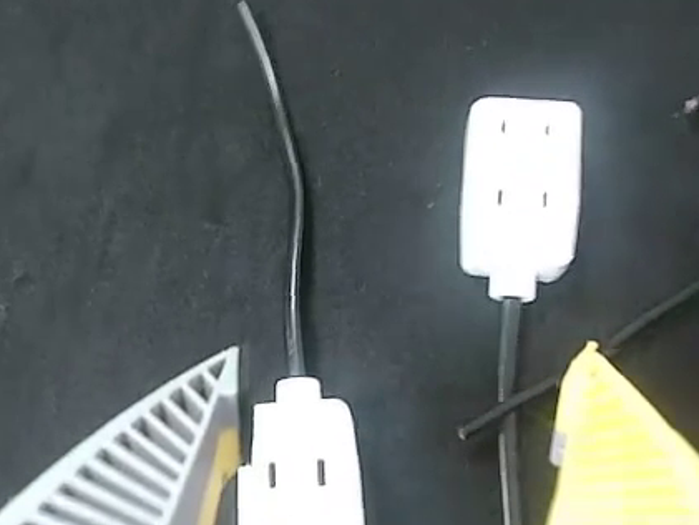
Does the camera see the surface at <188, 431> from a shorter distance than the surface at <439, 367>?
Yes
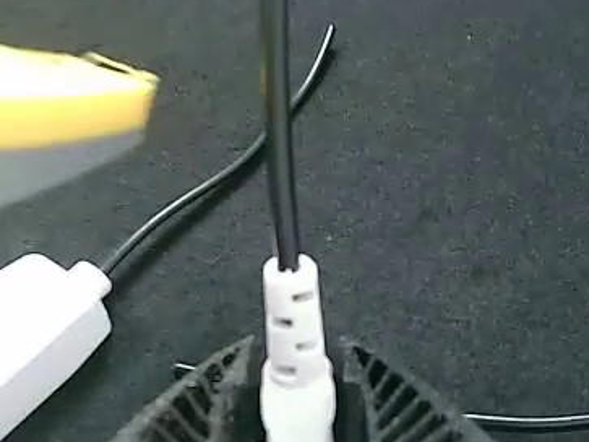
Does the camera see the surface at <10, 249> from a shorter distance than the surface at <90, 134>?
No
